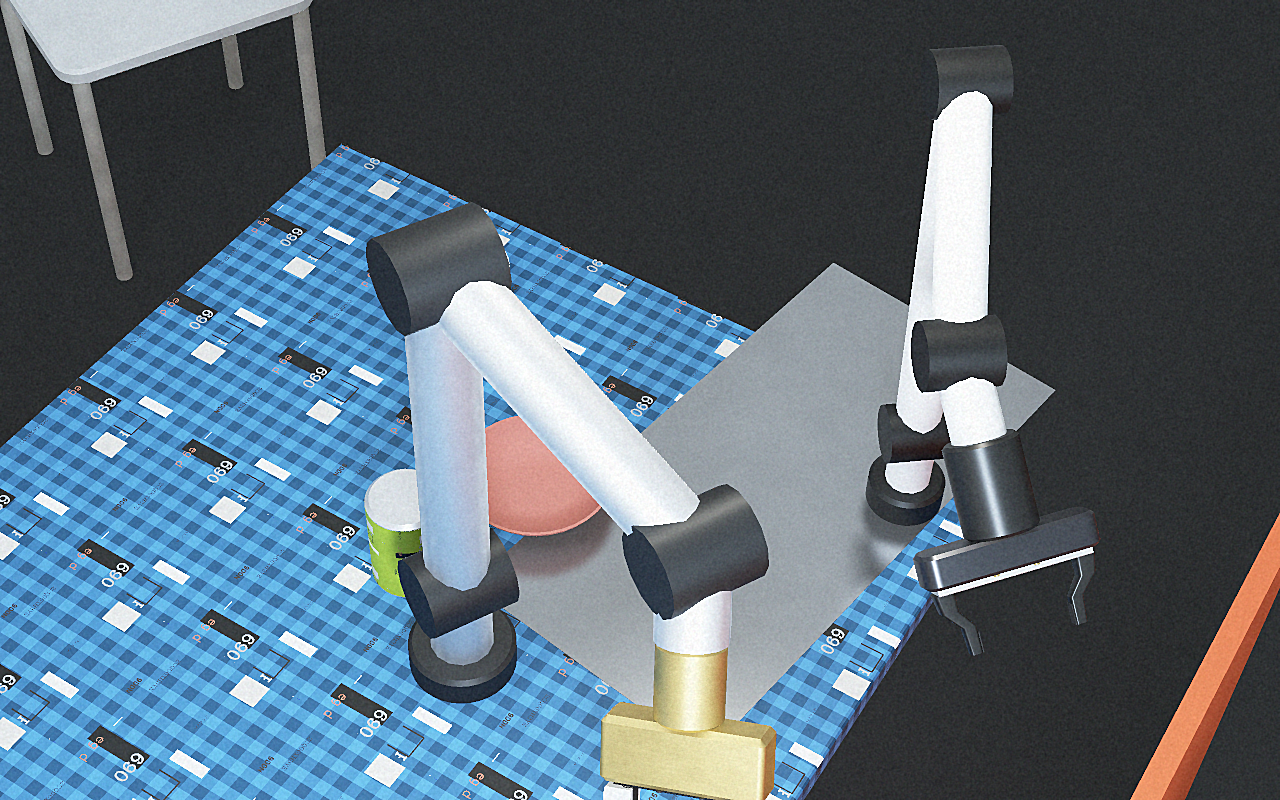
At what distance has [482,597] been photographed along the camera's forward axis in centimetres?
172.4

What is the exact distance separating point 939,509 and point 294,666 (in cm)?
64.8

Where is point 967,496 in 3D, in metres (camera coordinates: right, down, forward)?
(0.258, 0.076, 1.570)

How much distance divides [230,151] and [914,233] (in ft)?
4.155

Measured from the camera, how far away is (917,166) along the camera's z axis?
3709 millimetres

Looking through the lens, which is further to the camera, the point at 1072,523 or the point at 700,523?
the point at 1072,523

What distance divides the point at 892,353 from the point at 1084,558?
22.02 inches

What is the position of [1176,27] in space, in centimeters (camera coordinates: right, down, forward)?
(108.2, -75.2, 401.5)

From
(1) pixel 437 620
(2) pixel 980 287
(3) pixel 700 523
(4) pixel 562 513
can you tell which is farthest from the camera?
(4) pixel 562 513

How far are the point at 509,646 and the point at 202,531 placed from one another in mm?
344

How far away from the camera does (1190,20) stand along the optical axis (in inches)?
158.75

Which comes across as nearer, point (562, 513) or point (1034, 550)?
point (1034, 550)

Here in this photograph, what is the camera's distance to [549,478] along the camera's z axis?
6.515 ft

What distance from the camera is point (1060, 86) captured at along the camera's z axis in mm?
3879

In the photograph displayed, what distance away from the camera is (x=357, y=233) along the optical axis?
2221 millimetres

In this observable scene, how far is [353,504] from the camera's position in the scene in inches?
77.26

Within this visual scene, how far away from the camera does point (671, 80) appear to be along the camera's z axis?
3.858 metres

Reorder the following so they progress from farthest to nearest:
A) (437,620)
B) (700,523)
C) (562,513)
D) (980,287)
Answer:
(562,513)
(437,620)
(980,287)
(700,523)

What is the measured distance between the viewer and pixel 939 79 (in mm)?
1618

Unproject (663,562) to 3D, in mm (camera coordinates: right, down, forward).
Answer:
(17, 117, 1428)

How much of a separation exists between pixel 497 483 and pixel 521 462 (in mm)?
36

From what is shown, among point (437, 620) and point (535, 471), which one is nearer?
point (437, 620)

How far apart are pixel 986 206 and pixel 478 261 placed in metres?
0.432
